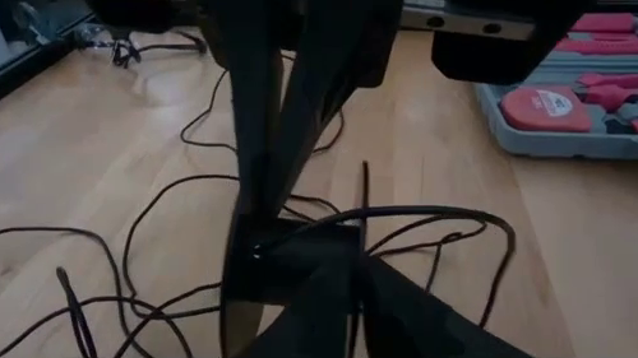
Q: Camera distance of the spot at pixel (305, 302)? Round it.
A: 0.08 m
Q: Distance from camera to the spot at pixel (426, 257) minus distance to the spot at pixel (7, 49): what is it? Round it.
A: -1.99 m
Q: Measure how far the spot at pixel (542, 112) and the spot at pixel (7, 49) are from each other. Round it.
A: 2.75 m
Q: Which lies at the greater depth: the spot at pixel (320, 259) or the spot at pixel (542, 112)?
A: The spot at pixel (542, 112)
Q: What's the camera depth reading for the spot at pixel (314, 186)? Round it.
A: 0.29 m
